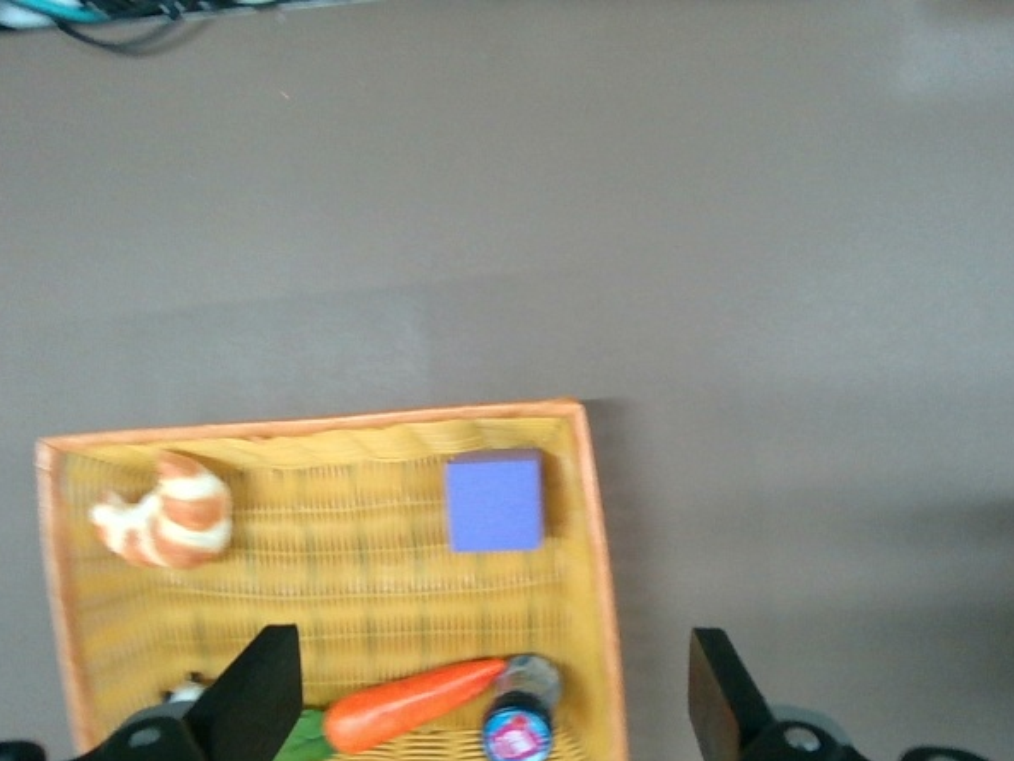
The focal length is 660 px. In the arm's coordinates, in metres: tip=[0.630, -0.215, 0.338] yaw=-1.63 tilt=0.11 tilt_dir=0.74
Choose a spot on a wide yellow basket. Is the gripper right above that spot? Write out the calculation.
Wide yellow basket: pixel (338, 553)
Going straight down, the gripper lands at: (557, 499)
Gap right in the image ≈ -0.174 m
Gap up in the image ≈ -0.044 m
Image right, in the arm's axes = (cos(yaw), sin(yaw)) = (cos(-1.63), sin(-1.63)) = (-0.059, -0.998)
Image up, in the arm's axes = (-sin(yaw), cos(yaw)) = (0.998, -0.059)
Move = gap right × image right + gap up × image up = -0.174 × (-0.059, -0.998) + (-0.044) × (0.998, -0.059) = (-0.034, 0.176) m
Goal = tip + move = (0.630, -0.215) + (-0.034, 0.176) = (0.596, -0.039) m
Distance to move = √((-0.034)² + 0.176²) = 0.179 m
Lined up (within 0.02 m)? 0.179 ≥ 0.02, so no
